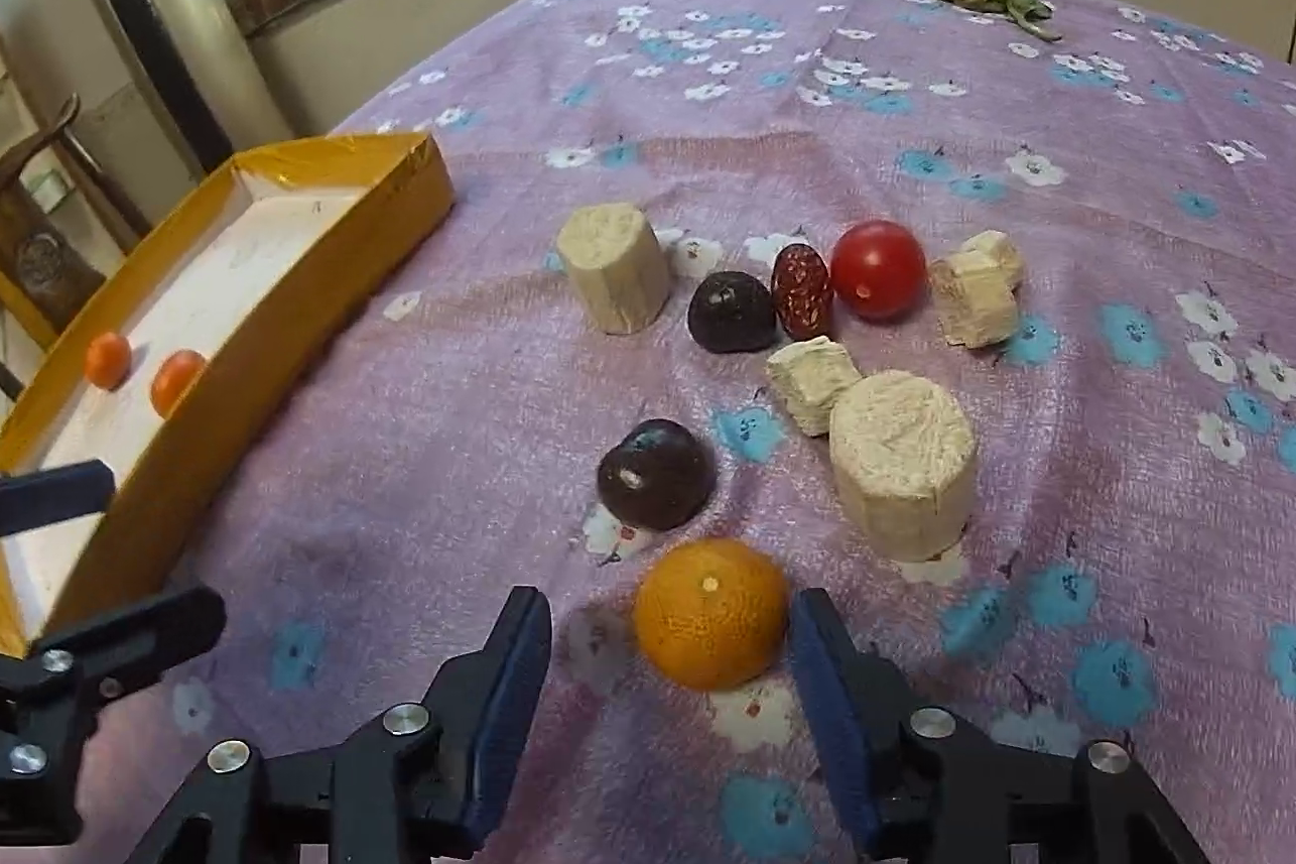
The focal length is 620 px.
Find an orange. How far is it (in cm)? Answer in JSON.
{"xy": [710, 612], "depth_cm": 11.5}
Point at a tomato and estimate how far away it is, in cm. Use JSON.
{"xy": [880, 269], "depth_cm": 16.2}
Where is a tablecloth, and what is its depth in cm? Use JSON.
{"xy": [1122, 224], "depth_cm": 18.5}
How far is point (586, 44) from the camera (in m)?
0.40
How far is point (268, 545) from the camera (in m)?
0.18
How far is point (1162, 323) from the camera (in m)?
0.16
